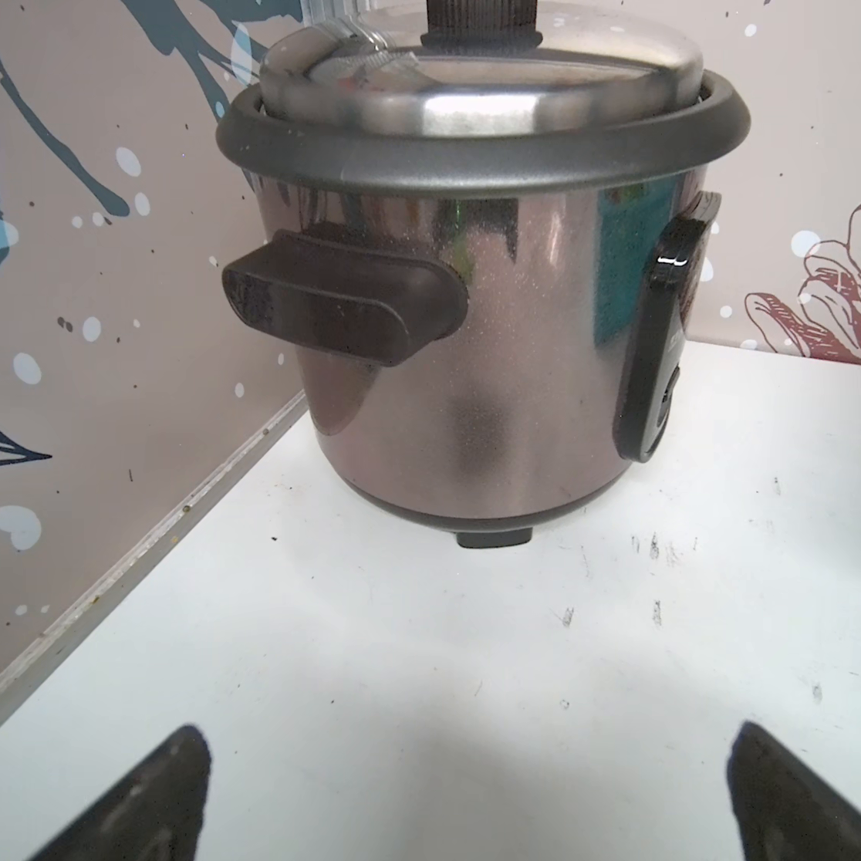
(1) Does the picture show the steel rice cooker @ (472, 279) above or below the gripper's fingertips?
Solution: above
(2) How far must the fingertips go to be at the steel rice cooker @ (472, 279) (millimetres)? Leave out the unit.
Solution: 124
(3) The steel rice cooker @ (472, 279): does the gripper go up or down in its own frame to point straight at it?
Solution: up
